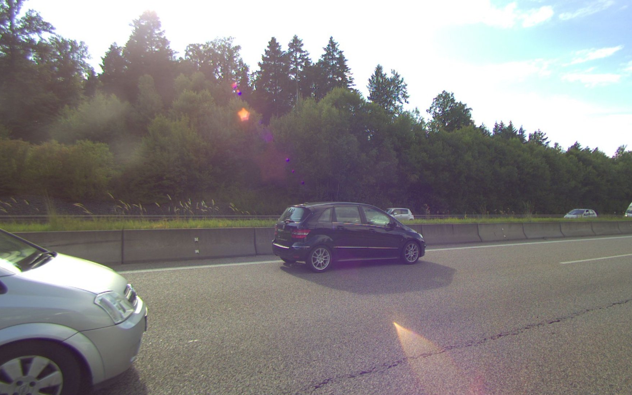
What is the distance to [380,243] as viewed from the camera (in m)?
8.90

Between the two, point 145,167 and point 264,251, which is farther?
point 145,167

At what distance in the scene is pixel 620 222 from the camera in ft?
76.9

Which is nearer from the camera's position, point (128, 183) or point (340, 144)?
point (128, 183)

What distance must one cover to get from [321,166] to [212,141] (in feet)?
35.7

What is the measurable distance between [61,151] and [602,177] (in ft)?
287

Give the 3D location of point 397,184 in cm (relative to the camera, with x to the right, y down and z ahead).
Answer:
(976, -151, 4269)

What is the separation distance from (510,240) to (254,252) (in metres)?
12.4

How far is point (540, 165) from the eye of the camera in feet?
191

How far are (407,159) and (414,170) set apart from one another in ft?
5.16

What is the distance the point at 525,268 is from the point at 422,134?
3975cm

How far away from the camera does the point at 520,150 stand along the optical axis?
5998 cm

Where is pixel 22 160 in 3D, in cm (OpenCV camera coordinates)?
(-2307, -281, 2827)

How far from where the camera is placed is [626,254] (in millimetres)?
11213

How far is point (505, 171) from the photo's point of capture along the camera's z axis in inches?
2039

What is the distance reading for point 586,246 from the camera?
13.5 m

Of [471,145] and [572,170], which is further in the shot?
[572,170]

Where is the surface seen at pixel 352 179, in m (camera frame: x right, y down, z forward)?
(4.05, -1.92, 39.75)

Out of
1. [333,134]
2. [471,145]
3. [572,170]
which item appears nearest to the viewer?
[333,134]

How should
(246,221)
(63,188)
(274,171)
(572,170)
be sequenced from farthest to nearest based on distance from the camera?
(572,170) → (274,171) → (63,188) → (246,221)

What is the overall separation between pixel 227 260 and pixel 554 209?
208ft

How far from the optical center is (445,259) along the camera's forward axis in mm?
9870

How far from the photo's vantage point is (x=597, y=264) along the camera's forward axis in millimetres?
9167
